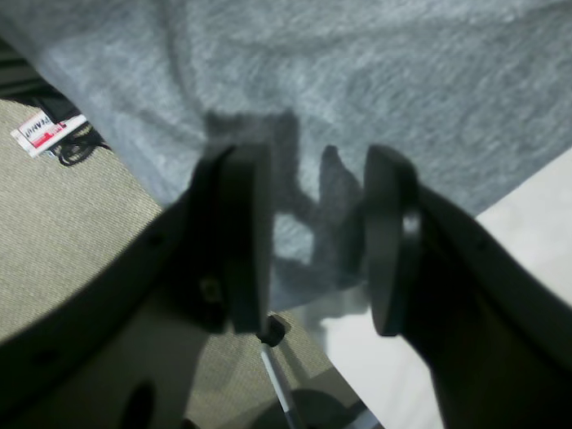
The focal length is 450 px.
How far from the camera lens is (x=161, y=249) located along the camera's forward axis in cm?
8.1

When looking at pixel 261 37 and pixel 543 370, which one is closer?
pixel 543 370

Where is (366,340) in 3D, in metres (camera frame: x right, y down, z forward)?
(0.040, 0.062, 0.221)

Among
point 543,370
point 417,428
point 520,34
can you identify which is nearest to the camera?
point 543,370

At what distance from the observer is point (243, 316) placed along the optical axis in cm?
9.5

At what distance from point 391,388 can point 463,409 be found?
0.519 feet

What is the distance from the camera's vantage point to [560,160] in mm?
191

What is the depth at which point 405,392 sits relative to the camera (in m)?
0.23

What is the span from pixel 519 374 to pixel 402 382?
17.6cm

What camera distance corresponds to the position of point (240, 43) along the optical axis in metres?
0.16

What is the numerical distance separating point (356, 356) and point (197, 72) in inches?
5.95

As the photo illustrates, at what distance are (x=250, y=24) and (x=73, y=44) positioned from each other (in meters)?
0.06

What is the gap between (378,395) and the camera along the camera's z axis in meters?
0.23

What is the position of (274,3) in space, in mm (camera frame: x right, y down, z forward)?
(-4, -77, 161)

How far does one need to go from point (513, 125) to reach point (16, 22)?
0.595 feet

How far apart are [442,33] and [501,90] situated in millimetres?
30

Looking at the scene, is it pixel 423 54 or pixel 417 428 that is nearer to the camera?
pixel 423 54

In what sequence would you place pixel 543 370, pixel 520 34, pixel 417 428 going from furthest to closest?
pixel 417 428
pixel 520 34
pixel 543 370

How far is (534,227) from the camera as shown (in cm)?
20.2

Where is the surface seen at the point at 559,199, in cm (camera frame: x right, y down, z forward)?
(12.5, -0.7, 19.7)

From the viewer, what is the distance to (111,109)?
0.17 m

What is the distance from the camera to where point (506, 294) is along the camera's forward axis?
67mm

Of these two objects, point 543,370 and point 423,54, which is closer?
point 543,370
